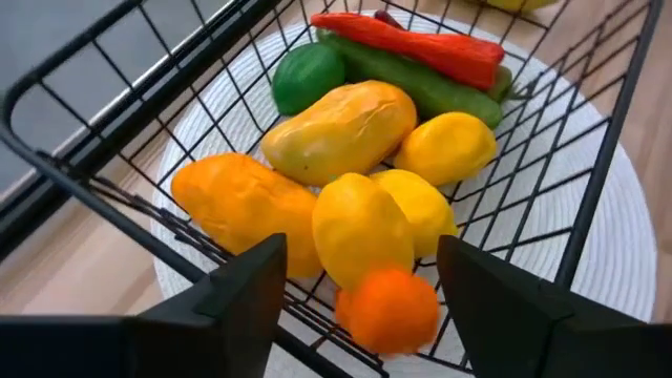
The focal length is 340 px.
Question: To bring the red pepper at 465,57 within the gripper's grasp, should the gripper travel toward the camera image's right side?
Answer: Yes.

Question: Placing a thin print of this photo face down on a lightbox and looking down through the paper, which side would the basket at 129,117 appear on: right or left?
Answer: Right.

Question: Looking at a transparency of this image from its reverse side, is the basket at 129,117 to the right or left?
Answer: Right.

